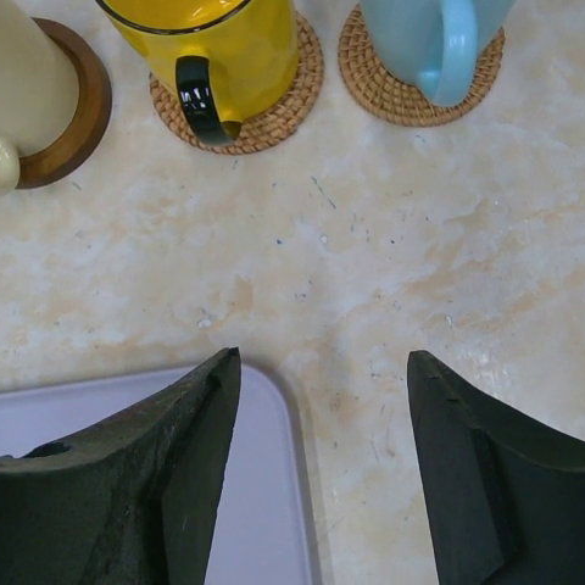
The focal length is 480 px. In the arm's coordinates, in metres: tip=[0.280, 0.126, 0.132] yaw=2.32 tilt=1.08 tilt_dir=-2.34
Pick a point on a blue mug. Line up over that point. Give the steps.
Blue mug: at (429, 43)
Spot straight below the gripper: (347, 375)
Gap right in the picture ≈ 0.043 m
Gap up in the picture ≈ 0.152 m
Picture right, in the arm's axes = (cos(yaw), sin(yaw)) = (cos(2.32), sin(2.32)) = (-0.681, 0.732)
Picture up, in the arm's axes = (-sin(yaw), cos(yaw)) = (-0.732, -0.681)
Move = gap right × picture right + gap up × picture up = 0.043 × (-0.681, 0.732) + 0.152 × (-0.732, -0.681) = (-0.141, -0.072) m
Goal = tip + move = (0.280, 0.126) + (-0.141, -0.072) = (0.139, 0.054) m
Length of the move = √((-0.141)² + (-0.072)²) = 0.158 m
Already lined up (within 0.02 m)? 0.158 ≥ 0.02, so no
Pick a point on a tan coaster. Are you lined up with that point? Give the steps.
Tan coaster: at (389, 98)
Spot straight below the gripper: (347, 375)
Gap right in the picture ≈ 0.026 m
Gap up in the picture ≈ 0.162 m
Picture right, in the arm's axes = (cos(yaw), sin(yaw)) = (cos(2.32), sin(2.32)) = (-0.681, 0.732)
Picture up, in the arm's axes = (-sin(yaw), cos(yaw)) = (-0.732, -0.681)
Move = gap right × picture right + gap up × picture up = 0.026 × (-0.681, 0.732) + 0.162 × (-0.732, -0.681) = (-0.136, -0.091) m
Goal = tip + move = (0.280, 0.126) + (-0.136, -0.091) = (0.144, 0.035) m
Length of the move = √((-0.136)² + (-0.091)²) = 0.164 m
Lined up (within 0.02 m)? 0.164 ≥ 0.02, so no
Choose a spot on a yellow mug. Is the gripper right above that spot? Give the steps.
Yellow mug: at (223, 55)
Spot straight below the gripper: (347, 375)
Gap right in the picture ≈ -0.051 m
Gap up in the picture ≈ 0.140 m
Picture right, in the arm's axes = (cos(yaw), sin(yaw)) = (cos(2.32), sin(2.32)) = (-0.681, 0.732)
Picture up, in the arm's axes = (-sin(yaw), cos(yaw)) = (-0.732, -0.681)
Move = gap right × picture right + gap up × picture up = -0.051 × (-0.681, 0.732) + 0.140 × (-0.732, -0.681) = (-0.068, -0.133) m
Goal = tip + move = (0.280, 0.126) + (-0.068, -0.133) = (0.212, -0.007) m
Length of the move = √((-0.068)² + (-0.133)²) = 0.149 m
Lined up (within 0.02 m)? 0.149 ≥ 0.02, so no
